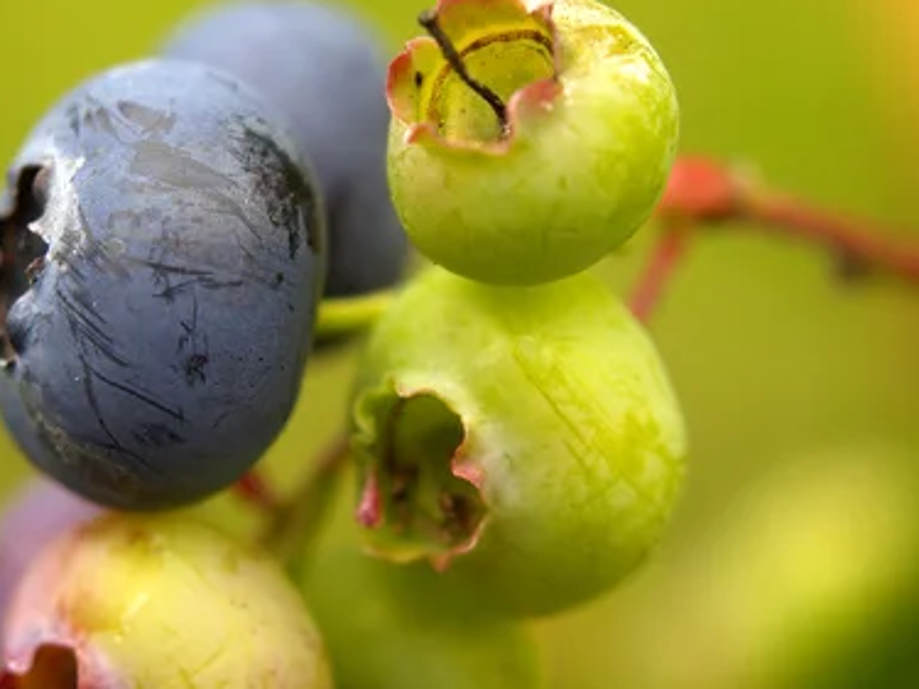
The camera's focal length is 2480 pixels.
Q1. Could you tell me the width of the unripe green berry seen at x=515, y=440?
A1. 0.4 in.

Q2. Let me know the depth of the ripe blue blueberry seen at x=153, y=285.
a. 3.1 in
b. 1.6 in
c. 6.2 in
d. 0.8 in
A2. a. 3.1 in

